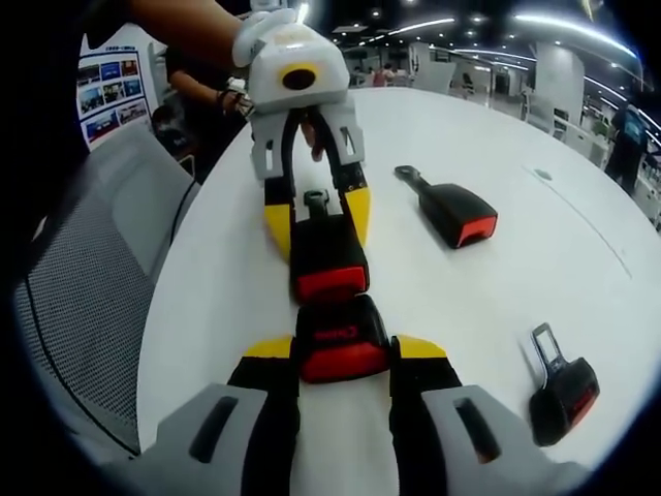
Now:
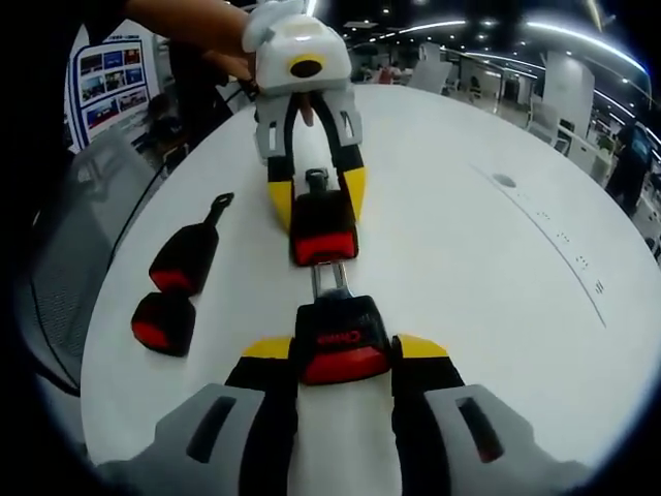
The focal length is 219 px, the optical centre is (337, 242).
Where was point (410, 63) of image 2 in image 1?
[401, 64]
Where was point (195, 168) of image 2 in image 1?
[242, 169]
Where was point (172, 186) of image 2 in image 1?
[220, 187]
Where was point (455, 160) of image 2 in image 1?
[501, 159]
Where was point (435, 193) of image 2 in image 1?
[505, 187]
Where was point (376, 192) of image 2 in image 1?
[467, 187]
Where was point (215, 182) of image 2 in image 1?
hidden
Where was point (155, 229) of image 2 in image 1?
[223, 233]
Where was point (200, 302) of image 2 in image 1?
hidden
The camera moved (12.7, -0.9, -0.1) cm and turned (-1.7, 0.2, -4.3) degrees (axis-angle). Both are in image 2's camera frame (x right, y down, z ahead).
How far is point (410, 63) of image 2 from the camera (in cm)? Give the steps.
Same point in image 1: (401, 64)
Lens distortion: too large to triangulate
Depth by eye ≈ 399.1 cm
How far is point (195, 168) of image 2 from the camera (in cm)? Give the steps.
Same point in image 1: (242, 169)
Lens distortion: too large to triangulate
Depth by eye ≈ 37.3 cm
